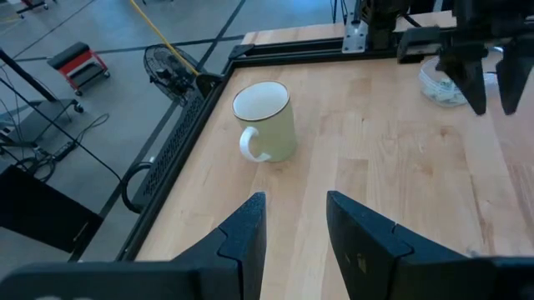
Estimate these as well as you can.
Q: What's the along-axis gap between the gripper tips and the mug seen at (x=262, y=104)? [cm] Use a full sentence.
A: In the gripper's forward direction, the gap from the tips to the mug seen at (x=262, y=104) measures 32.2 centimetres.
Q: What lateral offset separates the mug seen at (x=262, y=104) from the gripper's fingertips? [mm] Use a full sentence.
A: The off-center distance of the mug seen at (x=262, y=104) from the gripper centerline is 22 millimetres left.
